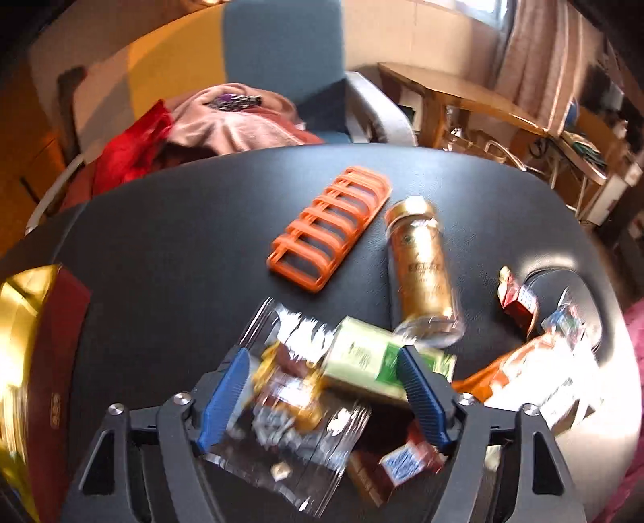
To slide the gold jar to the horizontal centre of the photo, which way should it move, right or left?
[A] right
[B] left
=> B
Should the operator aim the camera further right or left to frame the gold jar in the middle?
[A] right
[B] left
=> A
